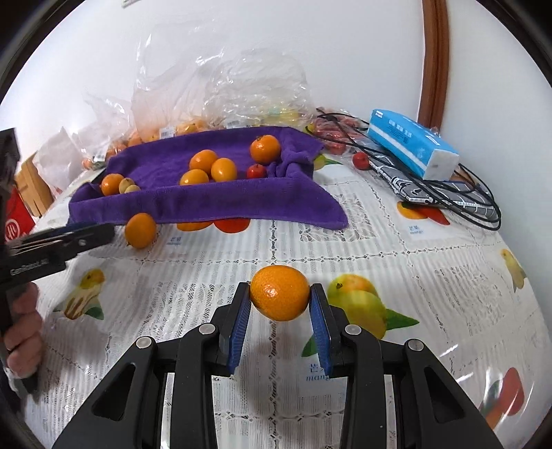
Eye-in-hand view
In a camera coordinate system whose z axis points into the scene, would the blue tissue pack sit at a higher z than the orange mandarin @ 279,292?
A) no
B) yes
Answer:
B) yes
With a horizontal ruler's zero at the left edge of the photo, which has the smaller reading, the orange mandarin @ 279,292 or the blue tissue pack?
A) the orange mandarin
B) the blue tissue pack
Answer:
A) the orange mandarin
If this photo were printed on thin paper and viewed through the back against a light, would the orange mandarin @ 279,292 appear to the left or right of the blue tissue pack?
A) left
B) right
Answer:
B) right
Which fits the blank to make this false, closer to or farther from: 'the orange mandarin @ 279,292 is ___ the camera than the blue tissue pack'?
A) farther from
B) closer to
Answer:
A) farther from
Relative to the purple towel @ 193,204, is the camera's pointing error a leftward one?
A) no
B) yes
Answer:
A) no
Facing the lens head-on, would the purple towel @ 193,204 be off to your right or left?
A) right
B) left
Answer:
A) right
